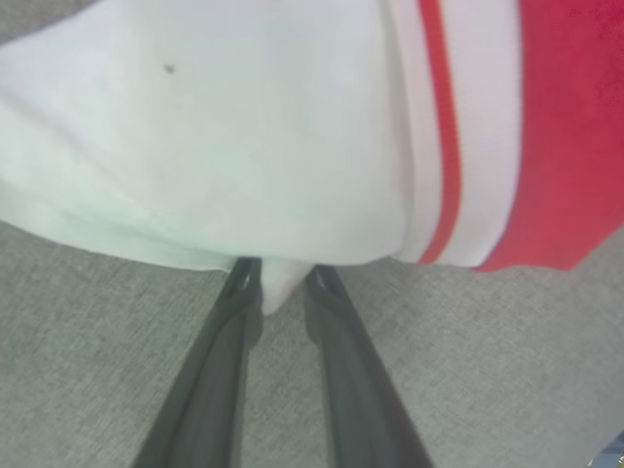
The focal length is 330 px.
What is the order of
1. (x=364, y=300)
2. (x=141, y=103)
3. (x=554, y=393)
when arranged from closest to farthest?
1. (x=141, y=103)
2. (x=364, y=300)
3. (x=554, y=393)

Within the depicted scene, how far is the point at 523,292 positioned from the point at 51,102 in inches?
5.76

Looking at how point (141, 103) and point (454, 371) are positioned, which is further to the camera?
point (454, 371)

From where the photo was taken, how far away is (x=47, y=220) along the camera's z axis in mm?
84

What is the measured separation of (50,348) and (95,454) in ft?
0.145

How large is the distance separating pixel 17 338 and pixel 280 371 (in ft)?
0.273

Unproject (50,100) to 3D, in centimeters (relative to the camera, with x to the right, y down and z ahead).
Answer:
(-6.5, -3.3, 7.4)

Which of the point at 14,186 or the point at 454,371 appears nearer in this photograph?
the point at 14,186

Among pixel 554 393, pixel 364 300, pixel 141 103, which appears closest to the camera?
pixel 141 103

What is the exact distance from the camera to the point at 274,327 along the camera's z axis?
3.88 inches

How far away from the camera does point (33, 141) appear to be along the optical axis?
0.075 metres

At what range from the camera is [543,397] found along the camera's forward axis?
12.3 cm

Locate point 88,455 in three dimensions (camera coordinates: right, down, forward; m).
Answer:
(-0.079, 0.079, 0.108)

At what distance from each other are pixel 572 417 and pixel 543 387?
0.029 m

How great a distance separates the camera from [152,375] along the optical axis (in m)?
0.100

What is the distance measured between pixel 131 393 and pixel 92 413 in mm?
17

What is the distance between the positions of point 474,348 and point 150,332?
10.5cm

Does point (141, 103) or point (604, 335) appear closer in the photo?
point (141, 103)

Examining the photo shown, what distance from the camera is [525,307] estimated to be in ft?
0.352

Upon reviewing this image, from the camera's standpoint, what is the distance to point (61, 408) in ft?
0.335

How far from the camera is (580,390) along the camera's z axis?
4.95 inches

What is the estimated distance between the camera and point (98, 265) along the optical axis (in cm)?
8.9

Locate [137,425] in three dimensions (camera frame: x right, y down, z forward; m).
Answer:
(-0.059, 0.065, 0.106)
